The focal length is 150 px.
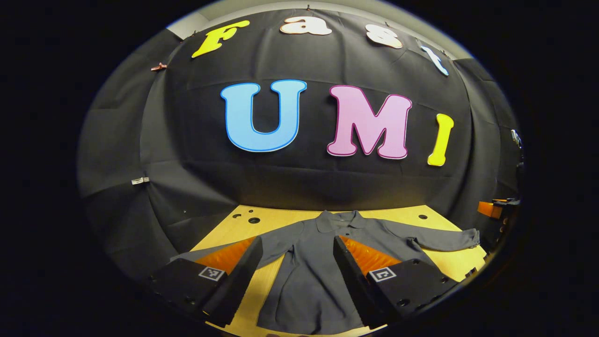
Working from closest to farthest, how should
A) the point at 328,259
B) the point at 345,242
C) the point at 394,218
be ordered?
the point at 345,242, the point at 328,259, the point at 394,218

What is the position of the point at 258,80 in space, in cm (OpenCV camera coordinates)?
(-15.8, -39.6, 45.8)

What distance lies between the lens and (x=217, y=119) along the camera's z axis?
519 mm

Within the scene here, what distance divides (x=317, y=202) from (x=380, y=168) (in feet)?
1.049

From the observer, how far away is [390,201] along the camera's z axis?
604mm

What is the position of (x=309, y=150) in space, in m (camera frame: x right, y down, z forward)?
(0.036, -0.090, 0.546)

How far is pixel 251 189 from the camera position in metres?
0.664

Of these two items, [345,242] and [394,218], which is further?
[394,218]

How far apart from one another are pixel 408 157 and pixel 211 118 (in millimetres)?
842

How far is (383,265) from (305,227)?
49.7cm

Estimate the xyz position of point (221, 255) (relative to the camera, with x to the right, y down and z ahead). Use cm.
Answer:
(-6.6, 8.0, 9.6)

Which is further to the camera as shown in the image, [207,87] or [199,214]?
[199,214]

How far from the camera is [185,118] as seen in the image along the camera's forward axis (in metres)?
0.516

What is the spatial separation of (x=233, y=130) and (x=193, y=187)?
1.352ft

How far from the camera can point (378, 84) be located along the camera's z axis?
41.9 centimetres

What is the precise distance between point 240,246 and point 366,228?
529 mm

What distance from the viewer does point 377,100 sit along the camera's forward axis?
443 mm

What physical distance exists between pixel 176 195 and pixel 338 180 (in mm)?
790

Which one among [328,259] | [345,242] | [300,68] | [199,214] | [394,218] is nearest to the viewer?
[345,242]

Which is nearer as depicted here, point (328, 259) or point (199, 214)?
point (328, 259)

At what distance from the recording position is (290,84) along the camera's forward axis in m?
0.457

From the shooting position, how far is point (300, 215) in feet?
2.174

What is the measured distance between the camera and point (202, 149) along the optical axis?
57.7 centimetres
